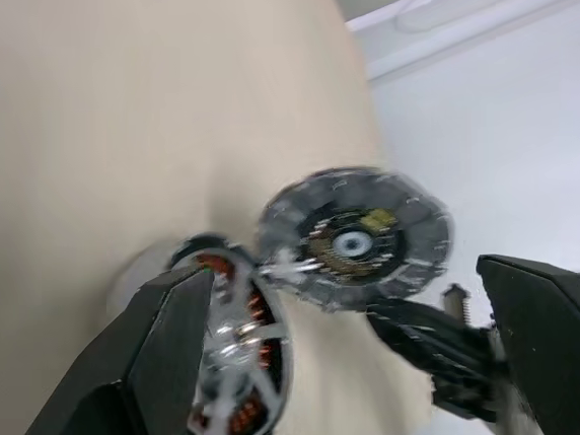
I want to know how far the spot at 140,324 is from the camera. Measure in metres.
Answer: 0.069
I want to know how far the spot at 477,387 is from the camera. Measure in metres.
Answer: 0.214
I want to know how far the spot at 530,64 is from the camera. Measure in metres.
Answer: 0.857
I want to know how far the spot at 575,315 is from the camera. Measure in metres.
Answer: 0.066
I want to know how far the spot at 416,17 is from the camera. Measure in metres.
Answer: 0.977
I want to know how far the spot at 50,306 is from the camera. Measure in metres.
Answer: 0.123
